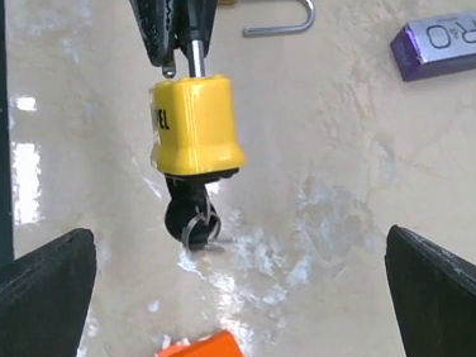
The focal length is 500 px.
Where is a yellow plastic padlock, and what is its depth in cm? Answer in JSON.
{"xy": [196, 146], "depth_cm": 17.8}
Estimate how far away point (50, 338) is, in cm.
11.4
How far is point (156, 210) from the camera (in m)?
0.43
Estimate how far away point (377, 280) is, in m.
0.45
